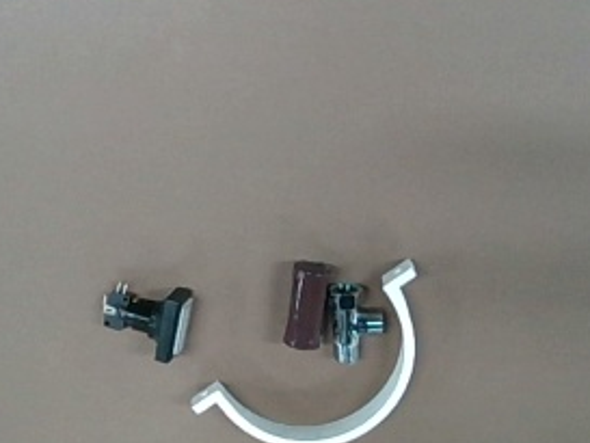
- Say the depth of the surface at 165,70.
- 60.1 cm.
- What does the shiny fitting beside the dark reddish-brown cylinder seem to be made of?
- Chrome-plated metal
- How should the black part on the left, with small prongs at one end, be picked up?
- By its body, avoiding the prongs
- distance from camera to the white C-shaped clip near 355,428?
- 64.7 cm.
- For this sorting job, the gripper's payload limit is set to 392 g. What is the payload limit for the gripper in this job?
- 392 g
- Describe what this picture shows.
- A black part with prongs, a dark reddish-brown cylinder, a shiny fitting and a white curved bracket lie on a plain brownish surface.
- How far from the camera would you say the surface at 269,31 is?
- 59.6 cm.
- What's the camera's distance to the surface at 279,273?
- 63.8 cm.
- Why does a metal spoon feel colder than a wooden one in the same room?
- Metal conducts heat away from your hand faster than wood does.
